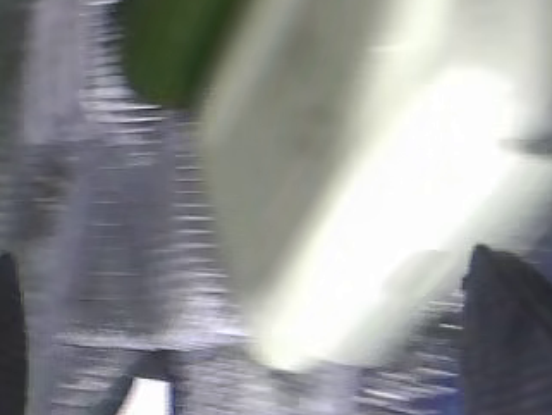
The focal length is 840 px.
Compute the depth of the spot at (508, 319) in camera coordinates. approximately 10.3 centimeters
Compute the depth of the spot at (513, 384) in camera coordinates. approximately 10.3 centimeters
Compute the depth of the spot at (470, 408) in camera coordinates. approximately 11.6 centimeters
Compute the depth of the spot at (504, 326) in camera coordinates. approximately 10.4 centimeters
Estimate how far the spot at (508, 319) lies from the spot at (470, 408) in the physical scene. approximately 1.9 centimeters
